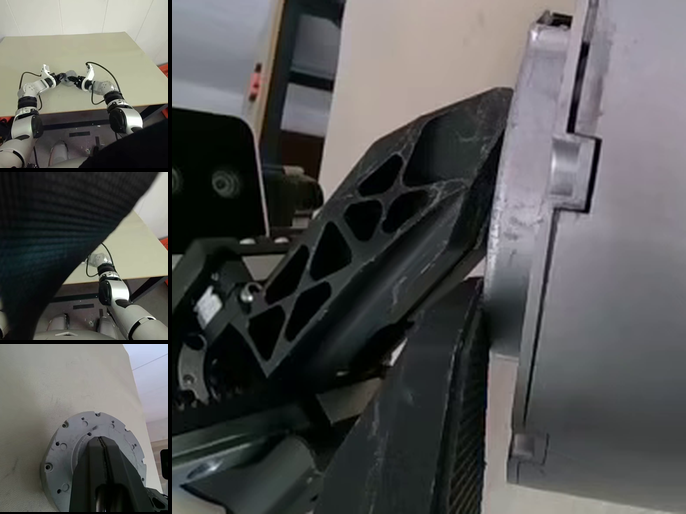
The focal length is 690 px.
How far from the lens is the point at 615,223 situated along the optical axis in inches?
2.81

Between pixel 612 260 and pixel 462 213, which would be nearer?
pixel 612 260

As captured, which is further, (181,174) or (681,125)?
(181,174)

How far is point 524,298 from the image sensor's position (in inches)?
3.26

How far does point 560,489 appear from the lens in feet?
0.30

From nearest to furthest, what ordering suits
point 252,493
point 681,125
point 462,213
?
point 681,125, point 462,213, point 252,493

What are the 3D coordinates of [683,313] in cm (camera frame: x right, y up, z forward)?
(2.7, -0.6, 7.1)

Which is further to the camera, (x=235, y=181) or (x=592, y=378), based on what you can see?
(x=235, y=181)

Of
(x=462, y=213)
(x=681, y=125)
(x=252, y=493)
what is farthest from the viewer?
(x=252, y=493)

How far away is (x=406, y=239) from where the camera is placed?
11.5 centimetres

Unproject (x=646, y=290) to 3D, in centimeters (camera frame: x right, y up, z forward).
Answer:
(2.3, -0.4, 7.1)

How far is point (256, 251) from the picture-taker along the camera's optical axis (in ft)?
0.52

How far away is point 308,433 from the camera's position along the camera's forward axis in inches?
5.42

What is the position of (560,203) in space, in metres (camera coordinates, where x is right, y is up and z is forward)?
(0.014, 0.006, 0.074)

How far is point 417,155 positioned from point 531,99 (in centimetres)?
3.9

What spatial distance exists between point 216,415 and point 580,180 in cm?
8.6

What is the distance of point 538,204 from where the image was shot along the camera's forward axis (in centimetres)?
7.8

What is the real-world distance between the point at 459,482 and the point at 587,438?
0.065 ft

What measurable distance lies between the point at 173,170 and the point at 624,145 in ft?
0.44

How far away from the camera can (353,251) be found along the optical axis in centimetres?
12.2

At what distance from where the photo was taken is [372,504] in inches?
2.60

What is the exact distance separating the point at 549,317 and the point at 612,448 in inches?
0.77

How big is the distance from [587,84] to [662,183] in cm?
1.4
